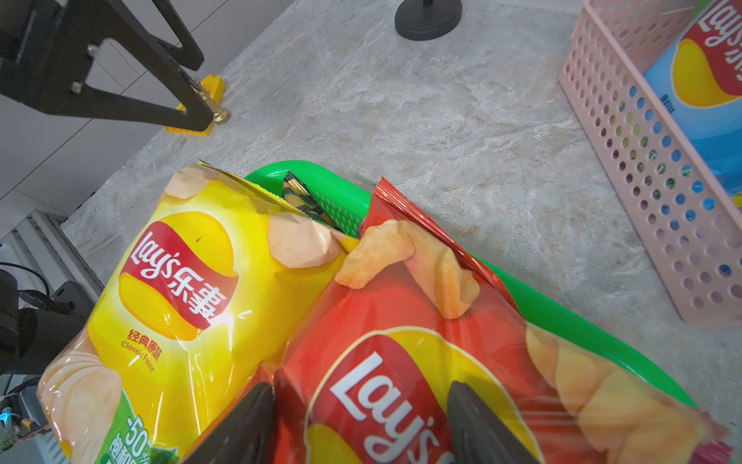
Q1. The distance from the gripper fingertips to the yellow potato chips bag seen at (228, 265) is what? Give it in cm.
A1. 9.6cm

Q2. Say how far the tool tip is from the green basket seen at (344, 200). Give it in cm.
A2. 15.9cm

